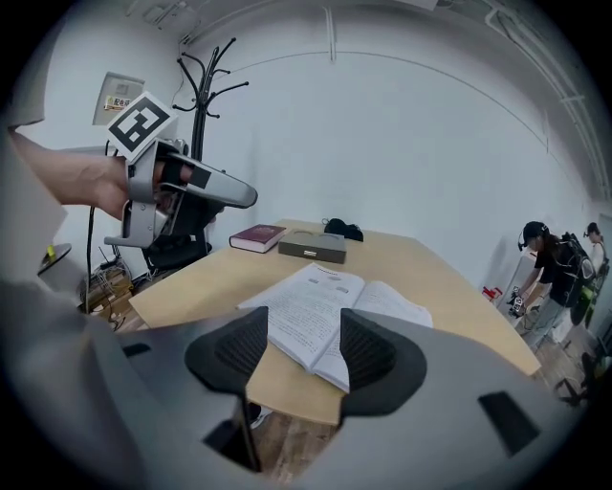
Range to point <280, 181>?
103.2 centimetres
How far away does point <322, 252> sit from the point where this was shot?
48.3 centimetres
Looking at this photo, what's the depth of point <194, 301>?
25.3 centimetres
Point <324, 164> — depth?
92.1 centimetres
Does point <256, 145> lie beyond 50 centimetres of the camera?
yes
